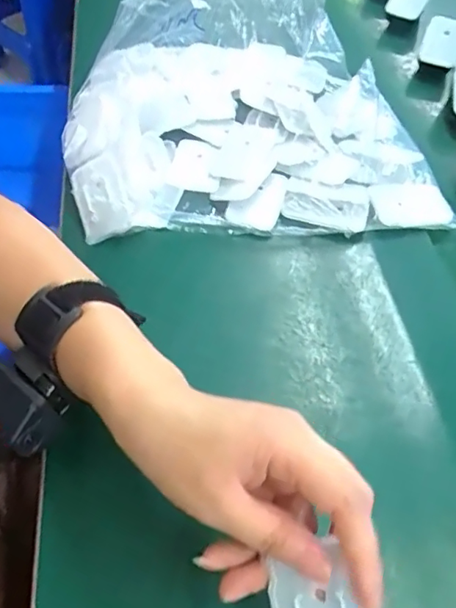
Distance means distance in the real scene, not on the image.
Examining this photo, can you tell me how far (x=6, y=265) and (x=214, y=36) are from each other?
0.310 meters

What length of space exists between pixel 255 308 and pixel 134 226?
0.377 feet

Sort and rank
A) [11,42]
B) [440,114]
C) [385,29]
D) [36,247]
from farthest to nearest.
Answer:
[11,42] > [385,29] > [440,114] > [36,247]

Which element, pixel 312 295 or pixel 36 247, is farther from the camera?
pixel 312 295

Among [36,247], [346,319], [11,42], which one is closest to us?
[36,247]

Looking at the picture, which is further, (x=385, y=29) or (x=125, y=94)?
(x=385, y=29)

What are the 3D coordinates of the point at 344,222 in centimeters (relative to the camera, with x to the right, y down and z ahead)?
(9.2, -6.5, 41.8)

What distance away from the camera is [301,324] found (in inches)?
14.87

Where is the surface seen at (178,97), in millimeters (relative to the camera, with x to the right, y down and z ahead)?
(-47, -194, 488)

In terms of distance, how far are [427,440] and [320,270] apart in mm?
141

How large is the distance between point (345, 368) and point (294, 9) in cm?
33.7

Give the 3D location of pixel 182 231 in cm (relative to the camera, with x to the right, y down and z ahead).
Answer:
(-3.6, -5.8, 41.7)

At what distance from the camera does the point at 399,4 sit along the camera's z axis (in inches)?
27.57

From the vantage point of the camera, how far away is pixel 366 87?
437 millimetres

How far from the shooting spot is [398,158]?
0.442 meters

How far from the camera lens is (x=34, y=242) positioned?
0.337 m

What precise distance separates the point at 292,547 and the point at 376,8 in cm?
63.9

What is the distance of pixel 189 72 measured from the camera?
1.637ft

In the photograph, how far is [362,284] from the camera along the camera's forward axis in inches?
15.54

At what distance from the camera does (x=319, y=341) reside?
36.8 centimetres

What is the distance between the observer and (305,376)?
356 millimetres

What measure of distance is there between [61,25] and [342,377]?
124.2 centimetres

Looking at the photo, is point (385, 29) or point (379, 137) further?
point (385, 29)
